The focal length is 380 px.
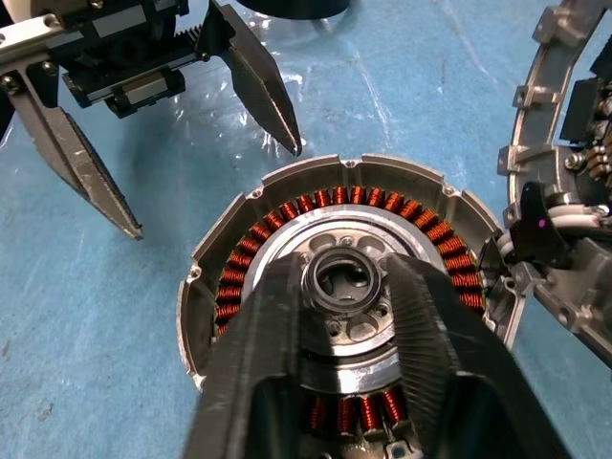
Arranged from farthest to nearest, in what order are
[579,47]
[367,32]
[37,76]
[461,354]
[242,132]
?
[367,32]
[242,132]
[37,76]
[579,47]
[461,354]

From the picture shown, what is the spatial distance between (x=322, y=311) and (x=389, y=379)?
0.076 feet

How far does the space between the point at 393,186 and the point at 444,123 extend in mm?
73

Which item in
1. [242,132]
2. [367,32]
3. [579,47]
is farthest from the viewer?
[367,32]

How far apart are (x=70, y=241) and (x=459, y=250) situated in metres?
0.174

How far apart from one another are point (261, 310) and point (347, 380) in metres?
0.036

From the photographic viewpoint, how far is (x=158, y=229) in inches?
6.92

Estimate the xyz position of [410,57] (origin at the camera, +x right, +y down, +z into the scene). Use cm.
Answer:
(6.1, -9.7, 21.0)

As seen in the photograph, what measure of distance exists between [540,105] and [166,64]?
5.84 inches

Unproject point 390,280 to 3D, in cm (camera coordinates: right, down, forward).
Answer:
(2.2, 1.2, 9.6)

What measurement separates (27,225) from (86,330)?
82 millimetres

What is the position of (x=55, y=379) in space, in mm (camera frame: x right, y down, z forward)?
(-94, 56, 144)

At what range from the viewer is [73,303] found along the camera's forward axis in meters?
0.162

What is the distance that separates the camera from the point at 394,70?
20.7 cm

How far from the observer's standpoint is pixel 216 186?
18.4 centimetres

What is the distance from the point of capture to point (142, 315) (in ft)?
0.499

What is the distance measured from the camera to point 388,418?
88 millimetres

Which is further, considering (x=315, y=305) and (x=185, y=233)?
(x=185, y=233)

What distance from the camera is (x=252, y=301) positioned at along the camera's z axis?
0.075m

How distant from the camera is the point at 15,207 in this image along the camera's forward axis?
204mm

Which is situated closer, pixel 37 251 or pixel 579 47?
pixel 579 47

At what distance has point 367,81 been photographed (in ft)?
0.676
